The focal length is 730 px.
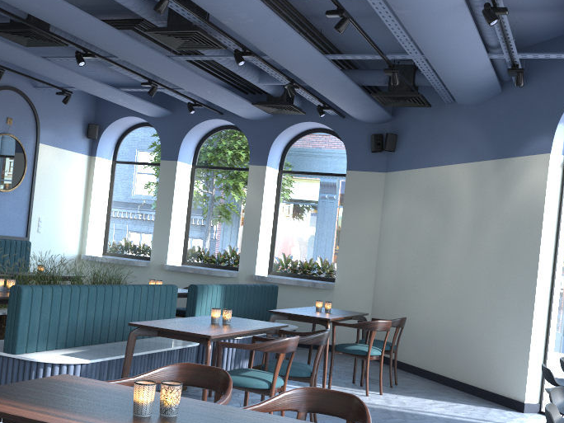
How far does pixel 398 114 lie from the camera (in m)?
10.5

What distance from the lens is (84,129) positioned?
1243 centimetres

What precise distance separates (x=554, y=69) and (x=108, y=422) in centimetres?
660

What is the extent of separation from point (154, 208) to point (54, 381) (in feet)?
31.9

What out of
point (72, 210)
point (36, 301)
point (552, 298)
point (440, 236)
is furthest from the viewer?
point (72, 210)

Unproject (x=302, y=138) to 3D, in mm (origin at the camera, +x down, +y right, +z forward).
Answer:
(-1162, 321, 11688)

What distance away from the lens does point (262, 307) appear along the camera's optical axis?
9221 millimetres

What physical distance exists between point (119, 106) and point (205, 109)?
1.65m

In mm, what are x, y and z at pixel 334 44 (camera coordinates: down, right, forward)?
(-1980, 621, 8774)

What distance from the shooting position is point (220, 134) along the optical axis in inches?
483

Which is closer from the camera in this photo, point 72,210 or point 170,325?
point 170,325

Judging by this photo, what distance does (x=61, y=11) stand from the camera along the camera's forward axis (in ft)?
22.8

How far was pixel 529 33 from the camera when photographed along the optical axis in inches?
301

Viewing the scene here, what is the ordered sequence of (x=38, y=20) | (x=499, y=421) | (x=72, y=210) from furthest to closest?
(x=72, y=210) > (x=38, y=20) > (x=499, y=421)

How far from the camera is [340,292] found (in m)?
10.7

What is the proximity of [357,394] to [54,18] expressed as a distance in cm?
477

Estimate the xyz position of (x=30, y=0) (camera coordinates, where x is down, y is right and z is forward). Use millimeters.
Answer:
(-1885, -2246, 6656)

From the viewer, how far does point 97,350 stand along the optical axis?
19.0 ft

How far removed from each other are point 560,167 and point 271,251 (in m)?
5.23

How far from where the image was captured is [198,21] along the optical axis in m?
7.29

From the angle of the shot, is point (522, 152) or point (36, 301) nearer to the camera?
point (36, 301)

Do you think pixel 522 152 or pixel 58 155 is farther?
pixel 58 155

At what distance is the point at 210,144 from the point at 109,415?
996cm
